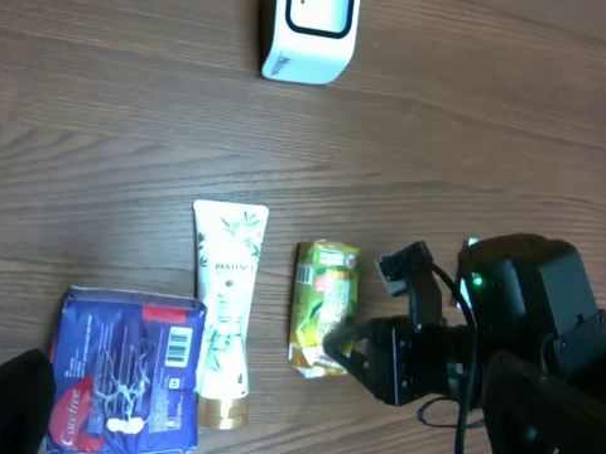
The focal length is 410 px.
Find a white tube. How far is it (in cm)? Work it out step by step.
Position in the image: (226, 309)
Edge pixels: (231, 202), (231, 426)
Apparent span = 426 − 202 = 224 px
True span ≈ 21.3 cm
Depth = focal length × true span / apparent span = 410 × 21.3 / 224 = 39.0 cm
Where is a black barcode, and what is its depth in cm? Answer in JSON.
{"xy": [182, 349], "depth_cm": 35.1}
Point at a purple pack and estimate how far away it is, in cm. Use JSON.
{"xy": [129, 386], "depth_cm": 32.9}
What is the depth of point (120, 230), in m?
0.396
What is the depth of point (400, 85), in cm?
50.9
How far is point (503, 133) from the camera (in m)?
0.554
